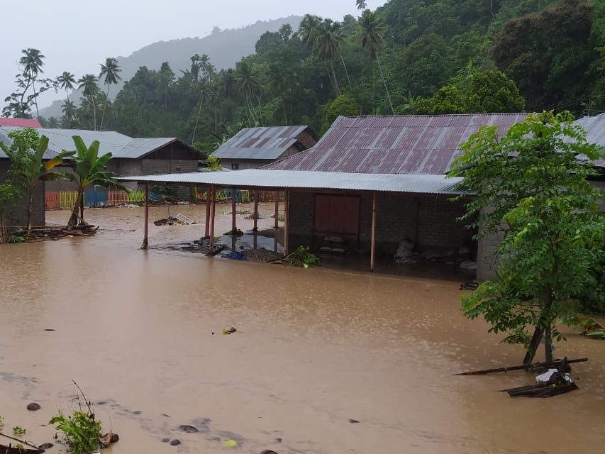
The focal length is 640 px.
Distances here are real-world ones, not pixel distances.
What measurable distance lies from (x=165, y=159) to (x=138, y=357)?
95.5 ft

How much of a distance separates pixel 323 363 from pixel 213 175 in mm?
11682

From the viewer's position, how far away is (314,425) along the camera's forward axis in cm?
689

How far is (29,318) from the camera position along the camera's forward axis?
1093cm

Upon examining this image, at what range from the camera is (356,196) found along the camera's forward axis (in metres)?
20.1

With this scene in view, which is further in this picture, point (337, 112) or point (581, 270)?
point (337, 112)

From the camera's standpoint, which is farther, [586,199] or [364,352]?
[364,352]

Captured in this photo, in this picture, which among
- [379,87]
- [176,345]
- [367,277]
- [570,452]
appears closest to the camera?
[570,452]

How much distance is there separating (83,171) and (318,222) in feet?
27.0

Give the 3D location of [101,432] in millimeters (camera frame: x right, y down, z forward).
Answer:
(-2035, 2083, 6405)

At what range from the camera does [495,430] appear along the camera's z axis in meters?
6.97

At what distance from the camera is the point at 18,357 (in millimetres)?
8721

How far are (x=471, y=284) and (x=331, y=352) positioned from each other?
6.15 metres

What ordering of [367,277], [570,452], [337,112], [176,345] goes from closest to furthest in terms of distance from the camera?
1. [570,452]
2. [176,345]
3. [367,277]
4. [337,112]

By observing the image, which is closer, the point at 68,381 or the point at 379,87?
the point at 68,381

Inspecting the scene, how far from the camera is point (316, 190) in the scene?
646 inches

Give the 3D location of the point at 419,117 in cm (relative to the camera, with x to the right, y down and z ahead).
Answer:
(403, -379, 2263)

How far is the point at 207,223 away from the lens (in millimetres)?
22132

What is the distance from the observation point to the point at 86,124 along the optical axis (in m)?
76.1

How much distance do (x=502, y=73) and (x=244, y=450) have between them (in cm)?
2953

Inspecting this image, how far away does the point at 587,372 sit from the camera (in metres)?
9.08

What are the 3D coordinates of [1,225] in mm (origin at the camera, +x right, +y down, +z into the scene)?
(-9572, -34, 19843)

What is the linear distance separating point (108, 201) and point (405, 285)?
22.8 meters
